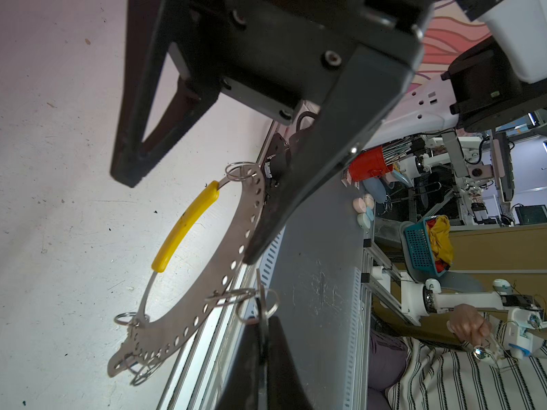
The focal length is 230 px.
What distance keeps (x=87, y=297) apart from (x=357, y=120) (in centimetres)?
33.5

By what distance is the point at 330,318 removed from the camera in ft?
1.959

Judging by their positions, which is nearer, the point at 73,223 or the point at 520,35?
the point at 520,35

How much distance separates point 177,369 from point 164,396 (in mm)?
31

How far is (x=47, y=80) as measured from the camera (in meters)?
0.270

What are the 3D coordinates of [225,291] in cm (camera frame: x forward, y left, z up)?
(11.1, 2.3, -3.9)

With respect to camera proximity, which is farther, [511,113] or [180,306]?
[511,113]

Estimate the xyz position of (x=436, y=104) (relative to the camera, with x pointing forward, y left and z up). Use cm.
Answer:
(32.4, -22.2, 12.9)

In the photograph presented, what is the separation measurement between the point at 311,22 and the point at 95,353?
360 millimetres

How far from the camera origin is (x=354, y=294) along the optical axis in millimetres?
705

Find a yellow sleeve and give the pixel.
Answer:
(186, 225)

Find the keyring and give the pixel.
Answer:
[215,284]

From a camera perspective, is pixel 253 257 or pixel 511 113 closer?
pixel 253 257

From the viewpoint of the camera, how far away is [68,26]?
11.63 inches

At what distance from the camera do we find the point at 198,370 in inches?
13.34

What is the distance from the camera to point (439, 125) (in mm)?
332

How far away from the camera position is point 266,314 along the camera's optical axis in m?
0.091

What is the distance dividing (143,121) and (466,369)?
1.049m

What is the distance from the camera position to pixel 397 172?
0.853 metres
